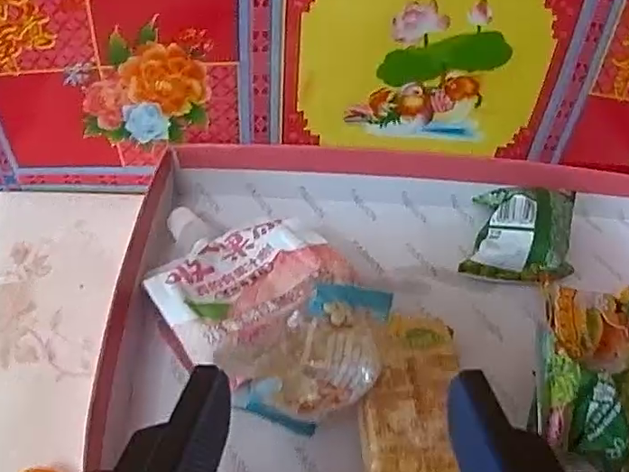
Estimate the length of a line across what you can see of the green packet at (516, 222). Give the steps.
True size ≈ 4.4 cm
Endpoints: (515, 280), (518, 188)
Size in the image = √((518 − 515)² + (280 − 188)²) = 92 px
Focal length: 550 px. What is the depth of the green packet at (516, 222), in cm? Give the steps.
Distance from the camera = focal length × true size ÷ size in the image = 550 × 4.4 ÷ 92 = 26.3 cm
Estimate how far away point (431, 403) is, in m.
0.184
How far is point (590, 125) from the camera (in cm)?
26.1
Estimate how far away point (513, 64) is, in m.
0.235
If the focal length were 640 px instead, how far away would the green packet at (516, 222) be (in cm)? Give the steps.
Distance from the camera = focal length × true size ÷ size in the image = 640 × 4.4 ÷ 92 = 30.6 cm
